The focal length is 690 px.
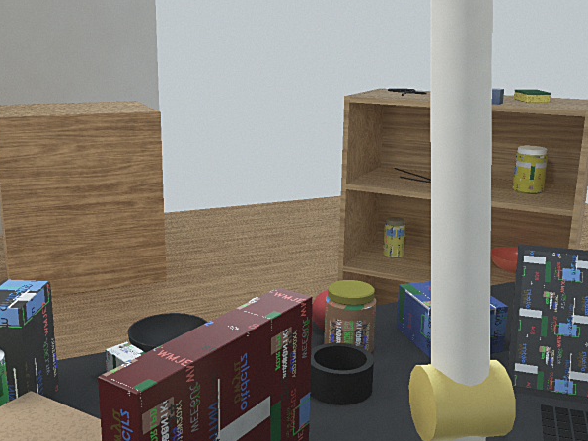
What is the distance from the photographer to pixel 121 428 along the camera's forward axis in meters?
0.620

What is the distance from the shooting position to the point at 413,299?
1137 mm

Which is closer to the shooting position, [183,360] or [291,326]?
[183,360]

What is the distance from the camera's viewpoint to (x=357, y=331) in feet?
3.517

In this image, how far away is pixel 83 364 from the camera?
1.057m

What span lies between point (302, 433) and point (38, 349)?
14.31 inches

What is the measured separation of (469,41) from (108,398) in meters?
0.460

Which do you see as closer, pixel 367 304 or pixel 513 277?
pixel 367 304

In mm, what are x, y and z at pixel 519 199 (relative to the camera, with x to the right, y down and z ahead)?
(599, -55, 1842)

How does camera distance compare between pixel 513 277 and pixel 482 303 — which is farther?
pixel 513 277

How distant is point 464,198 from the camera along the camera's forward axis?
64.8 cm

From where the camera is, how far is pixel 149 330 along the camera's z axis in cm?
111.8

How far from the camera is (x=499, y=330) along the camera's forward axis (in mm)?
1111

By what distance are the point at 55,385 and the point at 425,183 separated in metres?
1.319

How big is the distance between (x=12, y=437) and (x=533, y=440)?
24.04 inches

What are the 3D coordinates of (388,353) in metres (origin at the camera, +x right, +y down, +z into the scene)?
(0.151, 0.214, 1.111)

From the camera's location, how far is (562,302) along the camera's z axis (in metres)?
0.993
